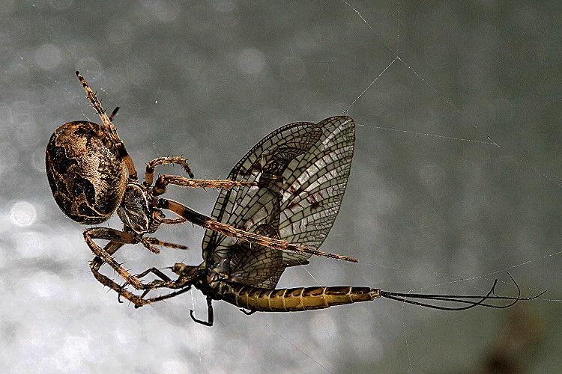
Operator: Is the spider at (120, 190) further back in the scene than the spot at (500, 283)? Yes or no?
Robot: no
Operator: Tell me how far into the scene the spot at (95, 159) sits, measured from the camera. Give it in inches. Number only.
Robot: 2.8
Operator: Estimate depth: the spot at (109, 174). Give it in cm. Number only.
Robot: 7.3
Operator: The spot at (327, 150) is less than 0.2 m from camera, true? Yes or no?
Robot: yes
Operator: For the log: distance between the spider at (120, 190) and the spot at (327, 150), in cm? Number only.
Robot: 2.0
